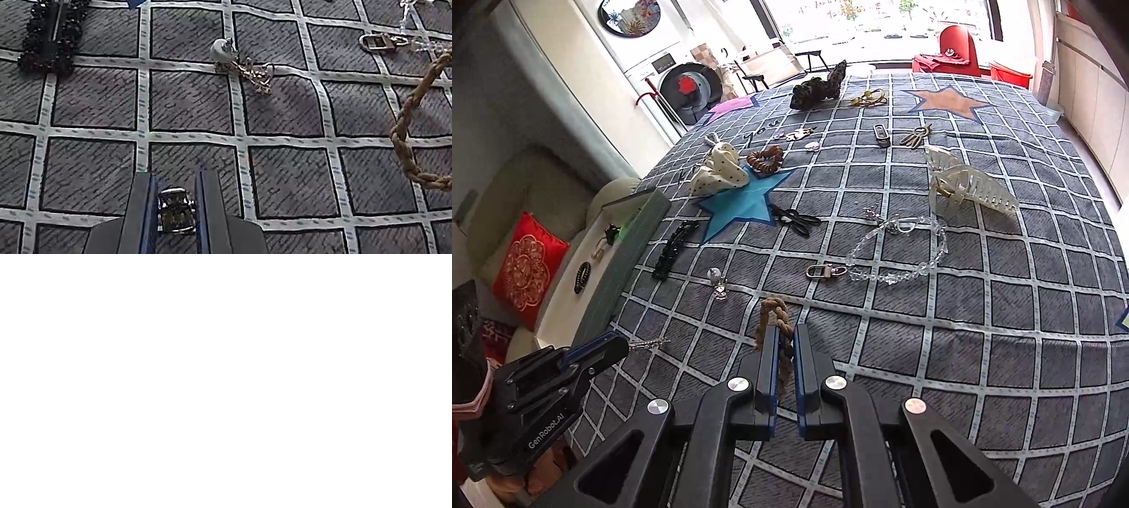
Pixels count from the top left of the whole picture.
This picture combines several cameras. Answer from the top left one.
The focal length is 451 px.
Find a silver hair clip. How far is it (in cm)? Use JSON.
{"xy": [175, 209], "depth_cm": 13.3}
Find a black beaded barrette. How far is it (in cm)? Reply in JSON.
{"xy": [60, 16], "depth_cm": 22.0}
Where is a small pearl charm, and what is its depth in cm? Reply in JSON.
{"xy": [239, 64], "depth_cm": 21.8}
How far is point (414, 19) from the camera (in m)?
0.258
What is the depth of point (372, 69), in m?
0.226
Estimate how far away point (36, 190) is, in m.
0.169
